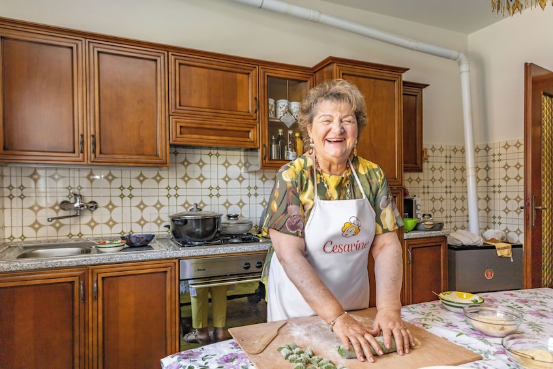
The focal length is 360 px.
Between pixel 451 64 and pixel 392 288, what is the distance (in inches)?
140

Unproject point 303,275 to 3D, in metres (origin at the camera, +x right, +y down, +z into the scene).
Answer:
(0.09, 0.29, 1.18)

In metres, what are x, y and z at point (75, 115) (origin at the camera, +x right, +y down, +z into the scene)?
(-1.21, -0.42, 2.19)

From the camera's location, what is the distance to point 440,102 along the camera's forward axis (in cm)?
389

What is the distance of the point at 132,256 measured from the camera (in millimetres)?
2066

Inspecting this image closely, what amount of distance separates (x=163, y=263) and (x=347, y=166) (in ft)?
4.15

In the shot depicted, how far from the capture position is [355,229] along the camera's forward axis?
53.4 inches

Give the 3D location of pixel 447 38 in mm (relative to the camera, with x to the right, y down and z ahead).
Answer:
(1856, -1577, 3957)

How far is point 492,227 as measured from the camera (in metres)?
3.79

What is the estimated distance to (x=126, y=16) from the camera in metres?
2.65

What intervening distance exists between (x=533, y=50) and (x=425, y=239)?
2.07m

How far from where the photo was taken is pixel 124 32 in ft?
8.67

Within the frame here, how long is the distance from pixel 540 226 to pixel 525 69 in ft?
4.16

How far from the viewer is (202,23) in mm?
2869

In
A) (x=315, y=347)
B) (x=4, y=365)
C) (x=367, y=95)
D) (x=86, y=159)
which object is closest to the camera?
(x=315, y=347)

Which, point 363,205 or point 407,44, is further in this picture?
point 407,44

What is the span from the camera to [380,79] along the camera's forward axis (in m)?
2.90

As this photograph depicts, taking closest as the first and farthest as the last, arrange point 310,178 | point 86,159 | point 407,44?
point 310,178
point 86,159
point 407,44

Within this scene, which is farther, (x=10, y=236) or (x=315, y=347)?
(x=10, y=236)

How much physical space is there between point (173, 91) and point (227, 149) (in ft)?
2.11

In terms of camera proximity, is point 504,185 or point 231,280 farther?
point 504,185

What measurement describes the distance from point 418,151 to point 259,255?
6.29 feet

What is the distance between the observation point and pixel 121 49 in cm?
229
